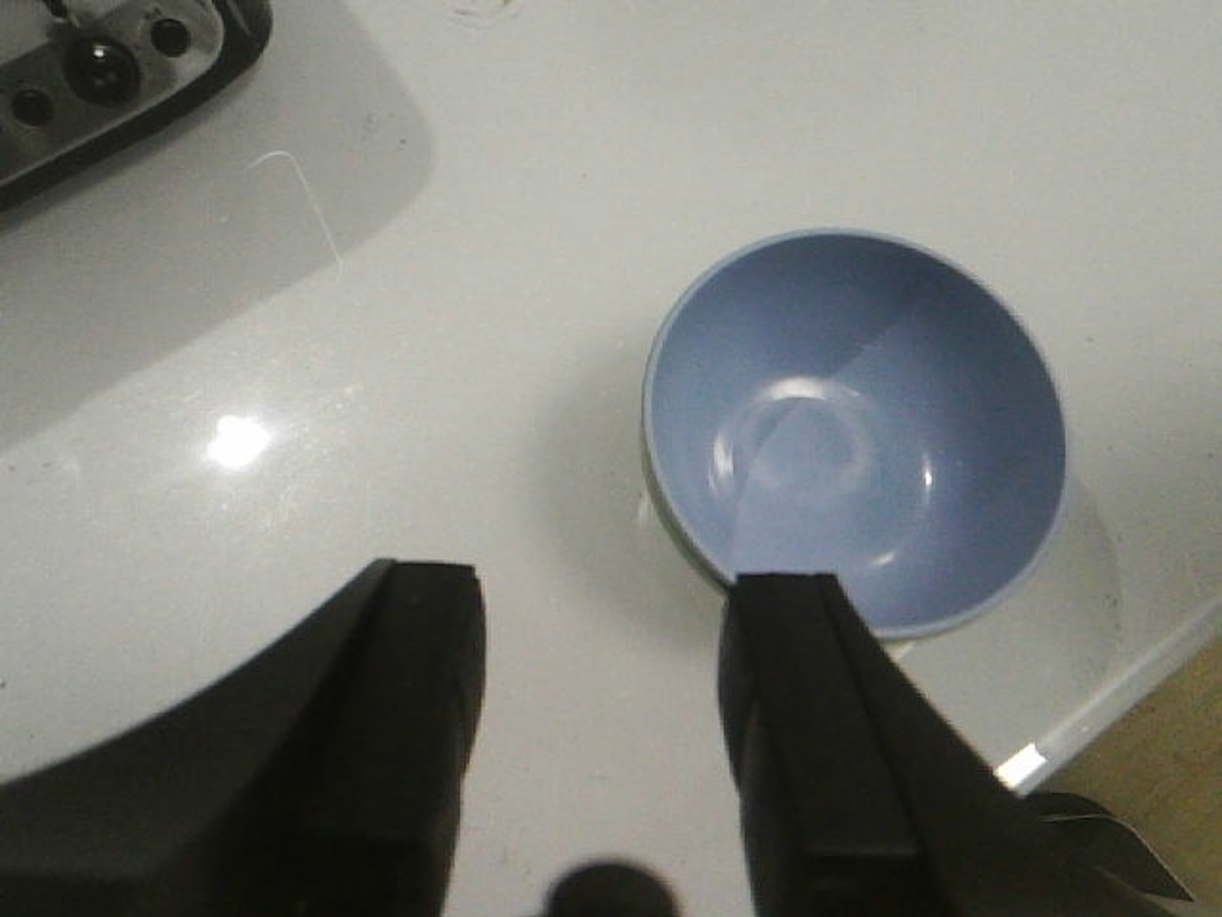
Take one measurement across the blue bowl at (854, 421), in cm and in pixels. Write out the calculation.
Real size ≈ 13.2 cm
Edges: (652, 356), (1061, 499)
Apparent size = √((1061 - 652)² + (499 - 356)²) = 433 px
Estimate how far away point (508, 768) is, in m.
0.319
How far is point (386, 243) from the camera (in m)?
0.401
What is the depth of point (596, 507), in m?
0.354
